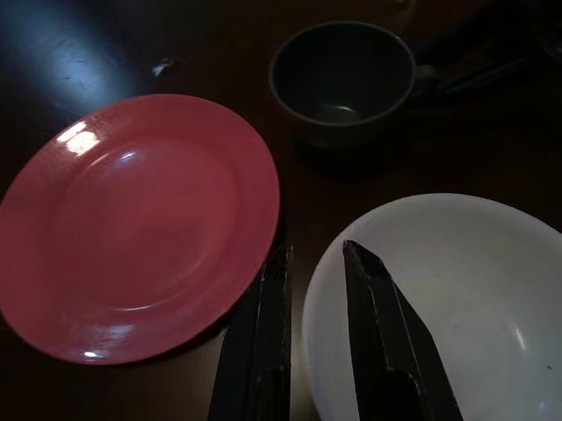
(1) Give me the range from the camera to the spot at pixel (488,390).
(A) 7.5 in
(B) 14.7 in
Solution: (A) 7.5 in
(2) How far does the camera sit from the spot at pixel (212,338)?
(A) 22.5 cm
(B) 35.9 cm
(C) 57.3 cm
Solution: (A) 22.5 cm
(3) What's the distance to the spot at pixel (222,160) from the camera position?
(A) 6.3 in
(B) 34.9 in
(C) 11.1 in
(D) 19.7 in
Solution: (C) 11.1 in
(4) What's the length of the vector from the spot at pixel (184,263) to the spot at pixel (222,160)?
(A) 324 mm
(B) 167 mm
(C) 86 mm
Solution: (C) 86 mm
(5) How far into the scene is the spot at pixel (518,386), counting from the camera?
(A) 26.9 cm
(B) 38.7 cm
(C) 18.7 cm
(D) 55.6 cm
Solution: (C) 18.7 cm
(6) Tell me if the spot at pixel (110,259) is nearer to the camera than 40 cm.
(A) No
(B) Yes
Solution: (B) Yes
